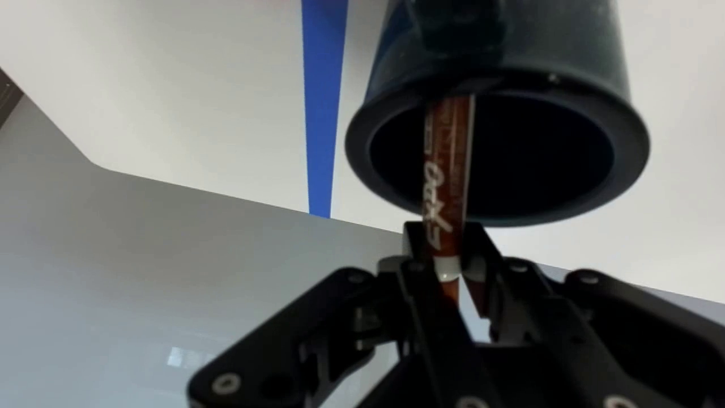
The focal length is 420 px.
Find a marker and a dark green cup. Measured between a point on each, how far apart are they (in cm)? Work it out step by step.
Marker: at (448, 175), depth: about 14.9 cm
Dark green cup: at (566, 45), depth: about 12.5 cm
Offset across the image: about 4.8 cm
Depth offset = 14.9 - 12.5 = 2.4 cm
Total distance = sqrt(offset across the image^2 + depth offset^2) = sqrt(4.8^2 + 2.4^2) = 5.4 cm
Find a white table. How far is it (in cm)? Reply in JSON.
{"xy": [170, 113], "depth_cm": 32.5}
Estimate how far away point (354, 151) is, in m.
0.161
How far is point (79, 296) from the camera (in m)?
0.992
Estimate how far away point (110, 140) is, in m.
0.385
